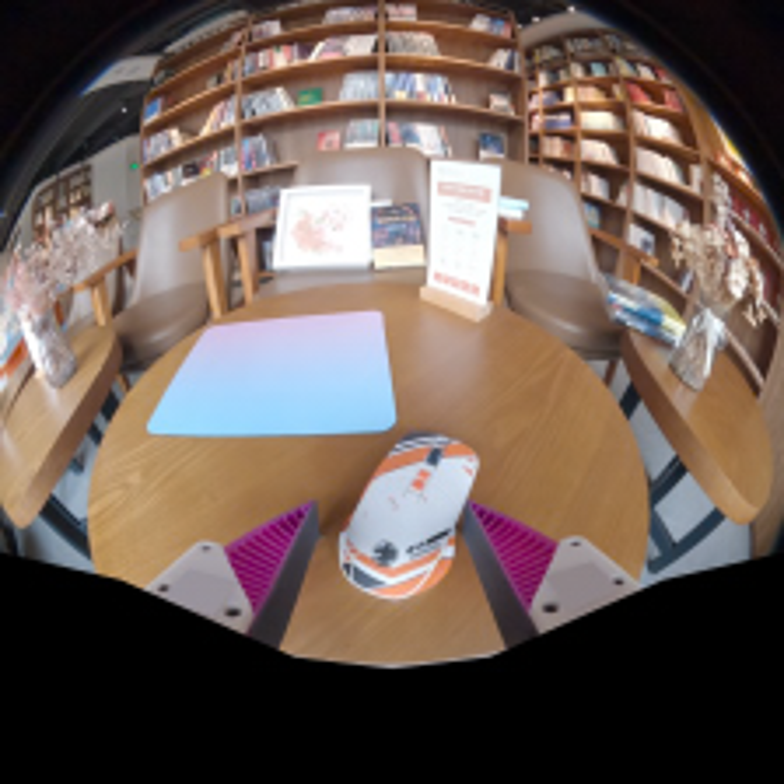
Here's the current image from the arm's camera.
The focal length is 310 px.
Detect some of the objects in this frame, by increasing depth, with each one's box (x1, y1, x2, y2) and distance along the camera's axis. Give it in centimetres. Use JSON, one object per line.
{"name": "wooden side table", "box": [88, 284, 648, 665], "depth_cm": 23.2}
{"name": "pink blue mouse pad", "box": [147, 312, 396, 438], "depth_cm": 31.0}
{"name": "white menu sign", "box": [427, 161, 500, 304], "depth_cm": 31.9}
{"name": "brown leather chair", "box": [77, 175, 231, 371], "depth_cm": 73.6}
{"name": "white framed picture", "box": [273, 186, 371, 270], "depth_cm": 80.7}
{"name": "dark book", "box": [371, 203, 424, 270], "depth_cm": 81.1}
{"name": "brown leather chair", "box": [256, 147, 430, 298], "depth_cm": 81.2}
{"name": "brown leather chair", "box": [500, 161, 623, 360], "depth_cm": 85.3}
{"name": "dark book", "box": [480, 133, 508, 161], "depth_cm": 135.0}
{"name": "dark book", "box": [584, 203, 602, 228], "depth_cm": 198.0}

